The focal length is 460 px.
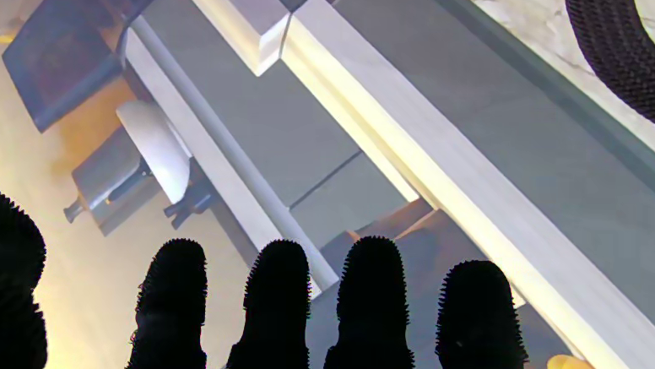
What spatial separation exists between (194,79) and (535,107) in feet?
1.06

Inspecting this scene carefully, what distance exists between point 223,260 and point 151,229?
0.299 feet

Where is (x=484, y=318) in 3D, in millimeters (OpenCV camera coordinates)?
(35, 31, 111)

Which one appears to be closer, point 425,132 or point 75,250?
point 425,132

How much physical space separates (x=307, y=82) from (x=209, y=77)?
110 mm

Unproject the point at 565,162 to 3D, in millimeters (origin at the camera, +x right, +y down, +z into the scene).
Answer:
(181, -15, 400)

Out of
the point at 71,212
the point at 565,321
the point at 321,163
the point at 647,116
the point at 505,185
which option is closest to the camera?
the point at 647,116

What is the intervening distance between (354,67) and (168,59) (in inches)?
8.35

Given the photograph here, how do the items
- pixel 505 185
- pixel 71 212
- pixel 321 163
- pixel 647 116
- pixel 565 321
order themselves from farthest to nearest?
pixel 71 212 > pixel 321 163 > pixel 505 185 > pixel 565 321 > pixel 647 116

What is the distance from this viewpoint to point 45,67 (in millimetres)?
562

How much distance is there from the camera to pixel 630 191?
38.6 centimetres

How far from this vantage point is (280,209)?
0.43 m

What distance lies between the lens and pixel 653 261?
36.9 cm

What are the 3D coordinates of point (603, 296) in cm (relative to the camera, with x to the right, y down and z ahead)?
(19.6, 8.3, 36.7)

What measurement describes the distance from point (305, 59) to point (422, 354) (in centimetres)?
29.3

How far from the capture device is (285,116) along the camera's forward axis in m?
0.46

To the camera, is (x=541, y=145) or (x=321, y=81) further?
(x=321, y=81)

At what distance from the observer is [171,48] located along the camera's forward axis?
0.52 meters

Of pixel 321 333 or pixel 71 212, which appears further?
pixel 71 212

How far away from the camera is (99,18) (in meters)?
0.56

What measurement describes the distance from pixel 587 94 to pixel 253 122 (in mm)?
281

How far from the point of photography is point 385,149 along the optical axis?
16.85 inches

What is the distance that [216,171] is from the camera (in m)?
0.46
